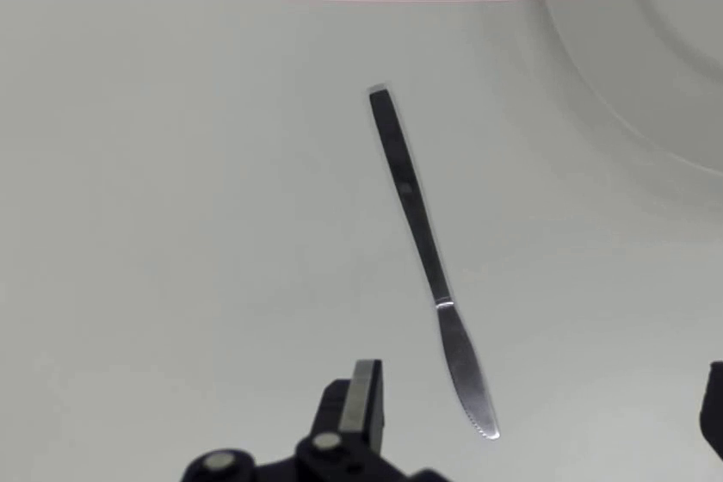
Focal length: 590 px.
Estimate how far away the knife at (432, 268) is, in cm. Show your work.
True size ~ 20.3 cm
Opposite edges: (376, 89), (486, 437)
Size in the image = sqrt((486 - 376)**2 + (437 - 89)**2) = 365 px
Depth = focal length * true size / size in the image = 590 * 20.3 / 365 = 32.8 cm
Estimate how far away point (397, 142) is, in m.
0.295
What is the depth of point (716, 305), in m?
0.325
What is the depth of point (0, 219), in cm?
30.7
